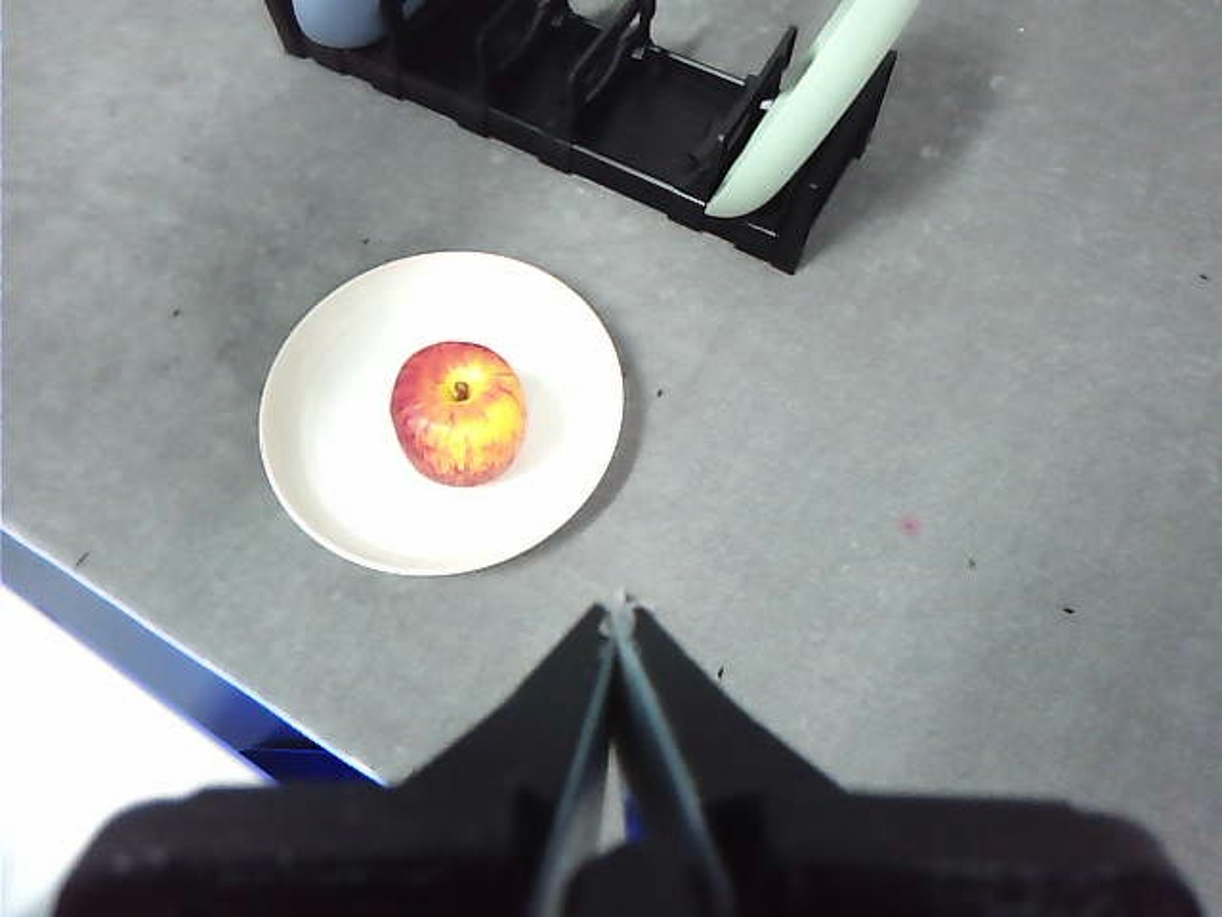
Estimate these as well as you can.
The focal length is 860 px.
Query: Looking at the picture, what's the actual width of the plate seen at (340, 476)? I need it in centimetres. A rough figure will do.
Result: 20 centimetres
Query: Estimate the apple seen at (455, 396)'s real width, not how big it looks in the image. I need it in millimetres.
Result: The apple seen at (455, 396): about 66 millimetres.
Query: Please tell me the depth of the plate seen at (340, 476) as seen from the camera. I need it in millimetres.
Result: 476 millimetres, roughly.
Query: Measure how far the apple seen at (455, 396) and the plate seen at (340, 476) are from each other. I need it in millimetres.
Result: Somewhere around 91 millimetres.
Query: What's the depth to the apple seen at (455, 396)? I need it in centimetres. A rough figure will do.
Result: About 44 centimetres.
